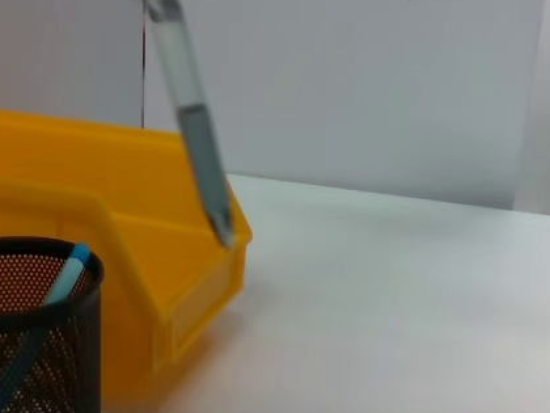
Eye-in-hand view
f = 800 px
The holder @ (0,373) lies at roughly 0.305 m from the camera.
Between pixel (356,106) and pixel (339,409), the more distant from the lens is pixel (356,106).
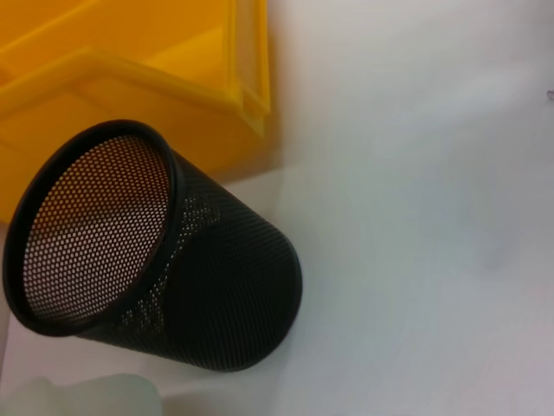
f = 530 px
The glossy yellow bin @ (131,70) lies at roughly 0.219 m from the camera.
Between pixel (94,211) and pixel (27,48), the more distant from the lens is pixel (27,48).
